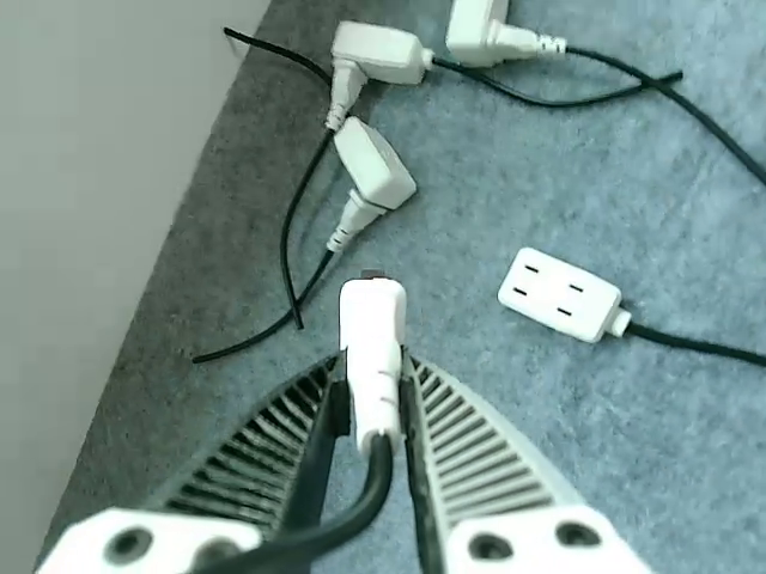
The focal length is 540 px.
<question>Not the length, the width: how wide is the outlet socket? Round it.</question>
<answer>Best guess: 0.03 meters.</answer>
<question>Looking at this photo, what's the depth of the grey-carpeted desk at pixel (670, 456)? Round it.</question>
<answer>Roughly 0.24 meters from the viewpoint.</answer>
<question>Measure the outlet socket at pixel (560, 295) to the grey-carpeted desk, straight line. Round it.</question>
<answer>It comes to 0.08 meters.</answer>
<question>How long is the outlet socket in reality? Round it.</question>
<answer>About 0.06 meters, I think.</answer>
